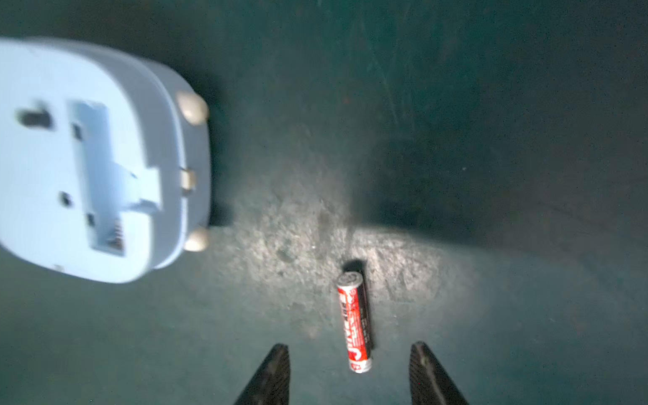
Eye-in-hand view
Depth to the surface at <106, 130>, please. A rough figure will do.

5 inches.

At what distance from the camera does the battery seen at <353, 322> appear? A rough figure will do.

6 inches.

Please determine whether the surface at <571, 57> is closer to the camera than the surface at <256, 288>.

Yes.

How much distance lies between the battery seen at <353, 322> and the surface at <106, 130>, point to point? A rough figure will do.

5 inches.

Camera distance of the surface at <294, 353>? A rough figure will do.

7 inches.

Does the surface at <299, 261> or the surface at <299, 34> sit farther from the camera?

The surface at <299, 261>.

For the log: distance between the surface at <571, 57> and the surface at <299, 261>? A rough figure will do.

6 inches.

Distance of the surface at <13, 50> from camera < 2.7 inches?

No.

